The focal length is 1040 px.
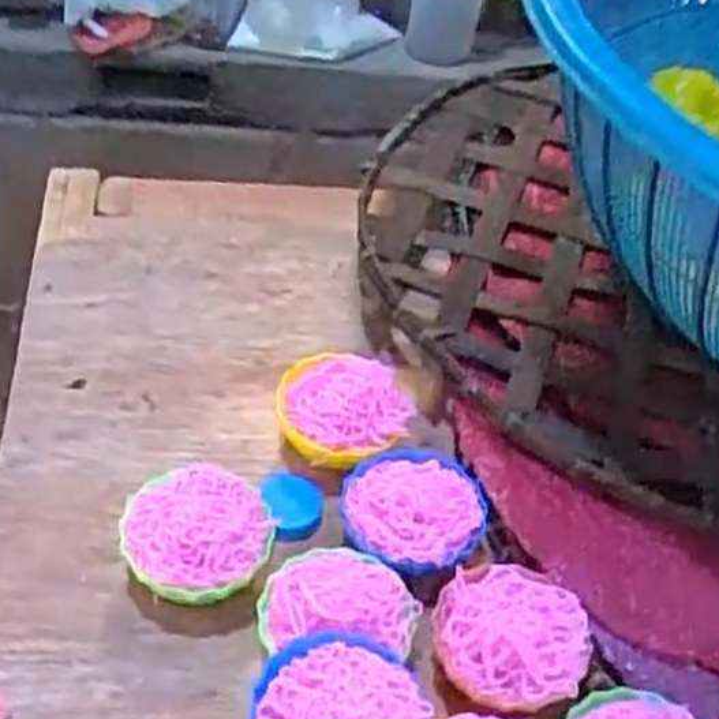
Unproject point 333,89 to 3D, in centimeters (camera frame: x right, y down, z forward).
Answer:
(-2.2, -22.8, 89.5)

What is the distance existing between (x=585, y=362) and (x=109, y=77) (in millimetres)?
531

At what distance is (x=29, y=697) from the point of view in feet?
1.27

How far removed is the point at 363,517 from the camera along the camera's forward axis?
43.3 centimetres

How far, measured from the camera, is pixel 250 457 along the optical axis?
480 mm

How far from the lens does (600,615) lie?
1.382ft

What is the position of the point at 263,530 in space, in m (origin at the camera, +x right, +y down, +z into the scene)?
(-0.039, 0.070, 0.424)

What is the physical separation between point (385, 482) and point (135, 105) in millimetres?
564

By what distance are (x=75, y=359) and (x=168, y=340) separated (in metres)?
0.05

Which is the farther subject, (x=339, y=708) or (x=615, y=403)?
(x=615, y=403)

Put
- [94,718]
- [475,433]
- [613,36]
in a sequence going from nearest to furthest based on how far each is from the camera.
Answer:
[94,718], [475,433], [613,36]

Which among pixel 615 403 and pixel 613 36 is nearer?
pixel 615 403

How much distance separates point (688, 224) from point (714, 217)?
0.69 inches

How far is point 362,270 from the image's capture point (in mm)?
547

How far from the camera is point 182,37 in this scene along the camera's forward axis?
2.787ft

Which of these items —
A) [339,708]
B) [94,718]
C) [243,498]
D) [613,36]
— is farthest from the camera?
[613,36]

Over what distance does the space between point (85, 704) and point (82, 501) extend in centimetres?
9.5

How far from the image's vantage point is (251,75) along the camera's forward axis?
2.885 ft

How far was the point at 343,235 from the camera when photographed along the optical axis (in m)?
0.60

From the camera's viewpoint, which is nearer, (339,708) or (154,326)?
(339,708)

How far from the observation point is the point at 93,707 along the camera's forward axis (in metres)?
0.39

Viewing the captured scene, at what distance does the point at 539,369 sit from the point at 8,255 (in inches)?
25.67

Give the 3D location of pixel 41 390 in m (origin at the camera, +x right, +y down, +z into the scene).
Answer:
(-0.151, 0.015, 0.493)
